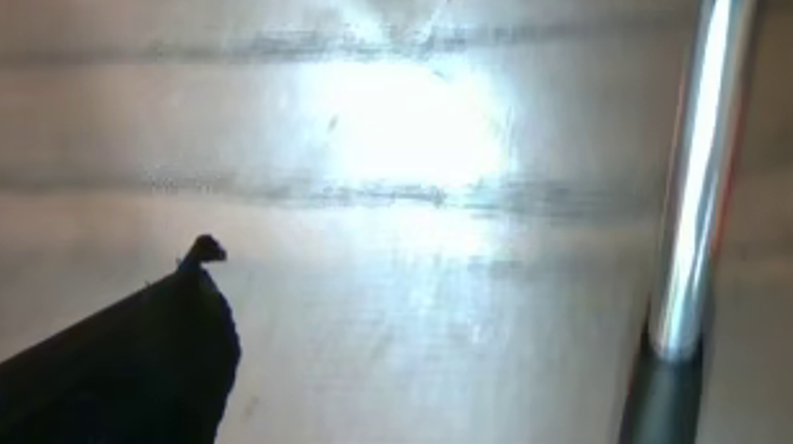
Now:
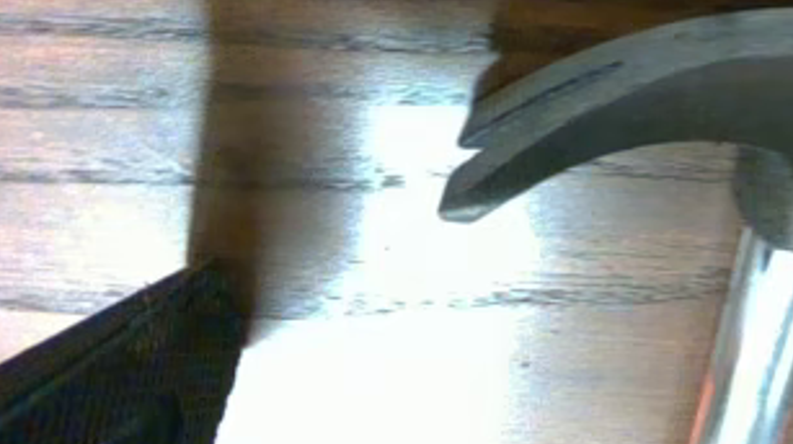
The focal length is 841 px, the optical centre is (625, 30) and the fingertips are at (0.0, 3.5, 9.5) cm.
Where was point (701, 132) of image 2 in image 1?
out of view
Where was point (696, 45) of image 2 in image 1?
out of view
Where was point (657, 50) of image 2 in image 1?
out of view
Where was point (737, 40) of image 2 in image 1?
out of view
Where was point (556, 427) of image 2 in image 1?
[582, 135]
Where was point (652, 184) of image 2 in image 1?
out of view
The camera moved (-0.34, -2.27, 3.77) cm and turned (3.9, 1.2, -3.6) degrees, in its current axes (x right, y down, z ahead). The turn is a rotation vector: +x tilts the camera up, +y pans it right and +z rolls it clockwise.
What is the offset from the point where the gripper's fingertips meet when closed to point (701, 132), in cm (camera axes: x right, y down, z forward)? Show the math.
Same point in image 1: out of view, so can't triangulate
Depth ≈ 7.6 cm
Right of the camera = (x - centre x) × depth / focal length = (701 - 625) × 7.6 / 841 = 0.7 cm
Down from the camera = (y - centre y) × depth / focal length = (132 - 30) × 7.6 / 841 = 0.9 cm
From the fingertips = (right, down, depth) - fingertips = (0.7, 0.9, 7.6) - (0.0, 3.5, 9.5) = (0.7, -2.6, -1.9) cm
Between the fingers? no
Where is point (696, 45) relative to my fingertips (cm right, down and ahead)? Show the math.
Same point in image 1: out of view, so can't triangulate
Depth ≈ 7.6 cm
Right of the camera = (x - centre x) × depth / focal length = (696 - 625) × 7.6 / 841 = 0.6 cm
Down from the camera = (y - centre y) × depth / focal length = (45 - 30) × 7.6 / 841 = 0.1 cm
From the fingertips = (right, down, depth) - fingertips = (0.6, 0.1, 7.6) - (0.0, 3.5, 9.5) = (0.6, -3.4, -1.9) cm
Between the fingers? no
